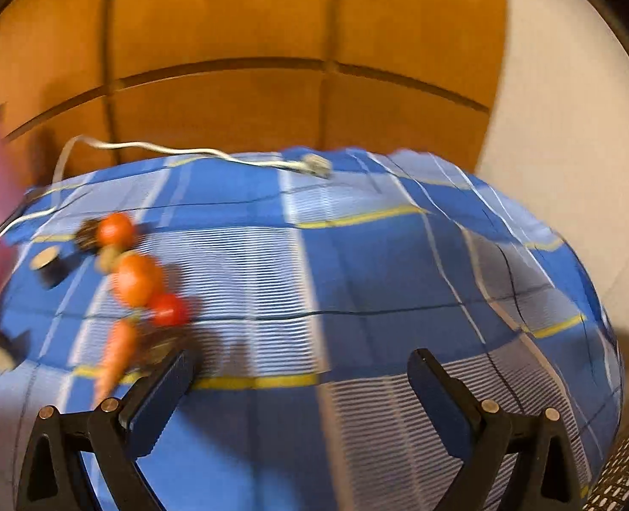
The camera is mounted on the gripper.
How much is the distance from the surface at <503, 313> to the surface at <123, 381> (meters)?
Approx. 0.299m

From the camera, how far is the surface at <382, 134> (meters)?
Approx. 0.448m

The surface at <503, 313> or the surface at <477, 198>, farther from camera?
The surface at <477, 198>

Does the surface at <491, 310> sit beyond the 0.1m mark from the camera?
Yes

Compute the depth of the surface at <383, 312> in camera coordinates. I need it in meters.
Approx. 0.185m

